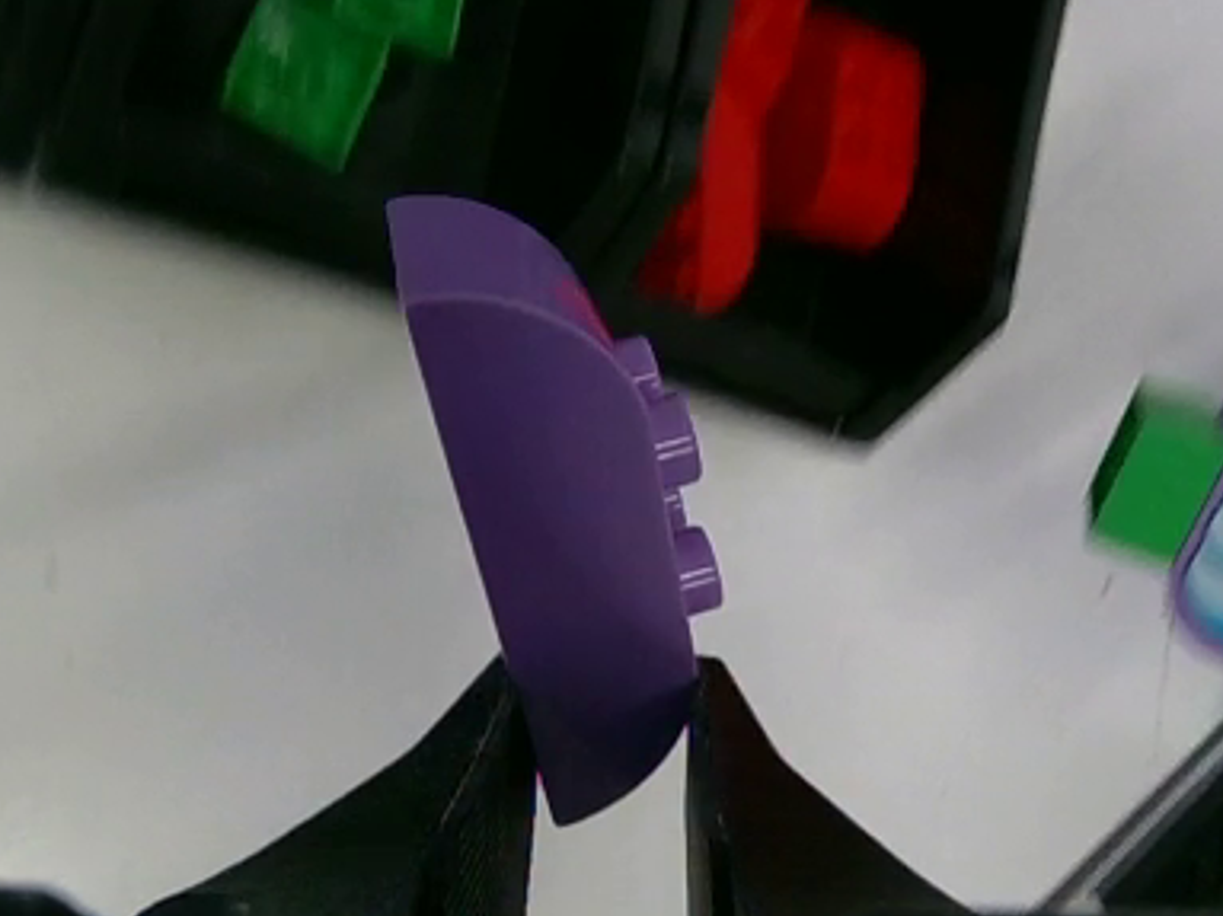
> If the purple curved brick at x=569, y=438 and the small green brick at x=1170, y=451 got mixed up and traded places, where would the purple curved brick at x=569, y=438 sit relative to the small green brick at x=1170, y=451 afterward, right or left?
right
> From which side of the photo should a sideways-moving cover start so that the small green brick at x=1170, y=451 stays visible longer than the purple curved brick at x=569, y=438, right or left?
left
